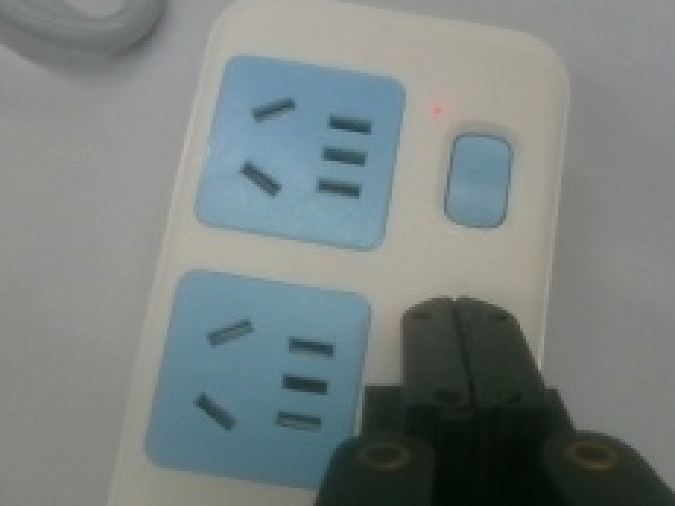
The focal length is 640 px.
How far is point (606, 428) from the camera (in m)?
0.14
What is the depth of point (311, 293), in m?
0.11
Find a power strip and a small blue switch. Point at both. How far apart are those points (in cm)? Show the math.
Power strip: at (369, 188), depth ≈ 11.6 cm
Small blue switch: at (477, 200), depth ≈ 11.7 cm
Difference in the image plane ≈ 2.0 cm
Depth difference = 11.7 - 11.6 = 0.1 cm
Straight-line distance = √(difference in the image plane² + depth difference²) = √(2.0² + 0.1²) = 2.0 cm
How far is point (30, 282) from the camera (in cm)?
14.0
